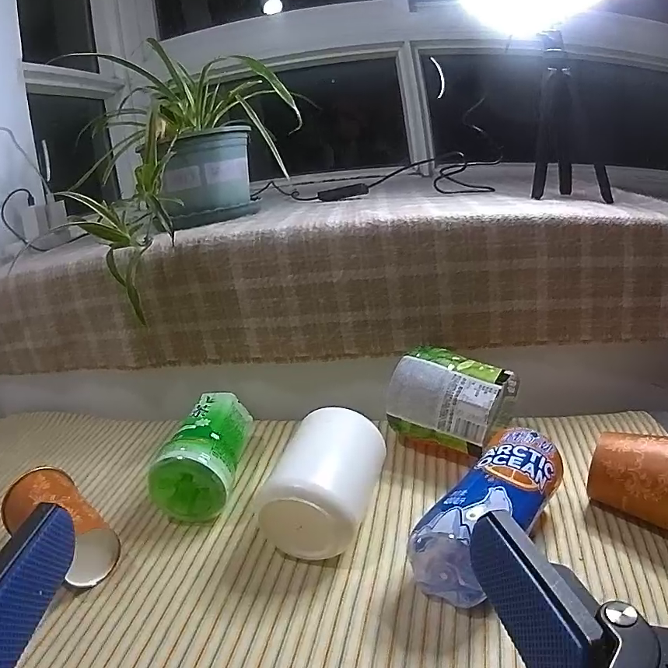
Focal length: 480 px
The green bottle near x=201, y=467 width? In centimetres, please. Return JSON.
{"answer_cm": 6.1}
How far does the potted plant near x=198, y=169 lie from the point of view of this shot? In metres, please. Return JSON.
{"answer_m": 0.557}
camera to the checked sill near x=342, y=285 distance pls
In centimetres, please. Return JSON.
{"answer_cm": 44.7}
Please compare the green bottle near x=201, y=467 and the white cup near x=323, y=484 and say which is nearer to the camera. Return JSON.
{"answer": "white cup"}
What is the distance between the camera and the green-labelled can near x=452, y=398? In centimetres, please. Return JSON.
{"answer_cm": 36.6}
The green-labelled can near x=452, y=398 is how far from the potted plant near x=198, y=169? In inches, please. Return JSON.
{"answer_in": 15.9}
